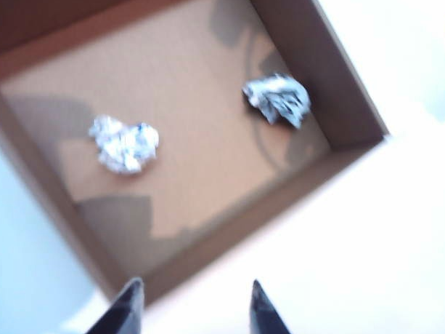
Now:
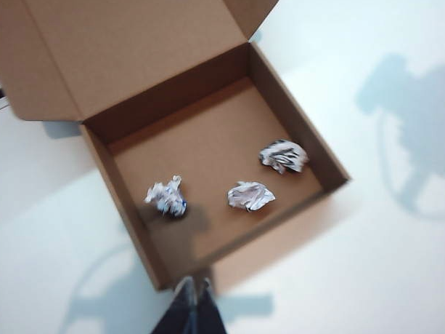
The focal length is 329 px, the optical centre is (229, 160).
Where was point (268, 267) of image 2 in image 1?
[257, 244]
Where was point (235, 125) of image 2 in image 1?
[209, 41]
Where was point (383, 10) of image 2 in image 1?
out of view
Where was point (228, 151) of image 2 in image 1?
[200, 83]
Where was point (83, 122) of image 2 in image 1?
out of view
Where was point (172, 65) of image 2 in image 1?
out of view
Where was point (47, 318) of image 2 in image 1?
out of view
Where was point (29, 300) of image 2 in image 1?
out of view
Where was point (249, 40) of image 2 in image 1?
out of view
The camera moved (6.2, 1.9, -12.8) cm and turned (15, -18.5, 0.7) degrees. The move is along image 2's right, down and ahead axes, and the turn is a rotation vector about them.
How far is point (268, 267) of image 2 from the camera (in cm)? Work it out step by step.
Match in image 1: (257, 244)
Lens distortion: small
Without the rotation = (257, 244) rotated by (-15, 18.5, -0.7) degrees = (384, 358)
Shift in x = 384 - 268 = 116 px
Pixels from centre = 384 - 229 = 155 px
Depth = (focal length * move right - pixels from centre * move ahead) / shift = (329 * 6.2 - 155 * (-12.8)) / 116 = (2039.8 - (-1984)) / 116 = 4023.8 / 116 = 34.7 cm
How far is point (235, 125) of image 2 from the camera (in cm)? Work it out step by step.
Match in image 1: (209, 41)
Lens distortion: small
Without the rotation = (209, 41) rotated by (-15, 18.5, -0.7) degrees = (315, 130)
Shift in x = 315 - 235 = 80 px
Pixels from centre = 315 - 229 = 86 px
Depth = (focal length * move right - pixels from centre * move ahead) / shift = (329 * 6.2 - 86 * (-12.8)) / 80 = (2039.8 - (-1100.8)) / 80 = 3140.6 / 80 = 39.3 cm
